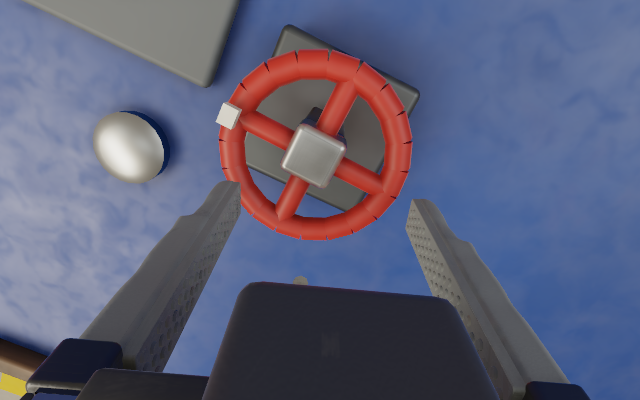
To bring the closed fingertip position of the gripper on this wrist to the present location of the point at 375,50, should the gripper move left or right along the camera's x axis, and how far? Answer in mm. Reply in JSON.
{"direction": "right", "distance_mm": 43}

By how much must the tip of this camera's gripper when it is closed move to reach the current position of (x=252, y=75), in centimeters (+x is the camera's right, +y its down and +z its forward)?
(-3.5, -6.3, 0.2)

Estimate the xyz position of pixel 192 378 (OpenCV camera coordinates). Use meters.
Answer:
(-0.021, 0.030, 0.059)

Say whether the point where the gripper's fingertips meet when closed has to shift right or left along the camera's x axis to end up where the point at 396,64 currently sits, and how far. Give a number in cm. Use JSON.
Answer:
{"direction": "right", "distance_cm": 6.1}

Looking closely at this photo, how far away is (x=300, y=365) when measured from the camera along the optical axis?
37 mm

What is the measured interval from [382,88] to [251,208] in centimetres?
9.4

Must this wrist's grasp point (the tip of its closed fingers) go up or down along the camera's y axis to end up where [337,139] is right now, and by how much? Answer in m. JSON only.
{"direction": "up", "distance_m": 0.033}

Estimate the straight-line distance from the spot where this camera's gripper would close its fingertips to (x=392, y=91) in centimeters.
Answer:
6.5

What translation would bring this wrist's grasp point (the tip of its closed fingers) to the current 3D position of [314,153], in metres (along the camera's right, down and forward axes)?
(-0.005, -0.026, 0.007)

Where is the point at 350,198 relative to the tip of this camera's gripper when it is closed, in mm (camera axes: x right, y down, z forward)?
(22, -4, 112)

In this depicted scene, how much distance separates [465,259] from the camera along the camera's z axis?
119 millimetres

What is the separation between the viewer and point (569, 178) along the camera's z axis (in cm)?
31.4

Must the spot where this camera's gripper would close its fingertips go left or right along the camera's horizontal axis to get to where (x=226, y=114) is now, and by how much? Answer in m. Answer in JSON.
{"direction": "left", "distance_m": 0.048}

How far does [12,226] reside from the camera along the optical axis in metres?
0.368

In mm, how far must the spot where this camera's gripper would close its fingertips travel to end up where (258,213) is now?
45

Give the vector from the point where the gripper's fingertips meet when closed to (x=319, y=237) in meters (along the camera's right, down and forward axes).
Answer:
(-0.003, 0.019, 0.030)

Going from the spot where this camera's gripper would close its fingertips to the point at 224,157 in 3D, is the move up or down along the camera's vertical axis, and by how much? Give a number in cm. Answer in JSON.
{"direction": "up", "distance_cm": 2.5}

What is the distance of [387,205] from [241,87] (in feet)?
0.318

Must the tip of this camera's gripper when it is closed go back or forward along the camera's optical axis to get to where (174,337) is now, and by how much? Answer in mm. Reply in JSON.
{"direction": "back", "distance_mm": 73}

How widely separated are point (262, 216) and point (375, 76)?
94mm
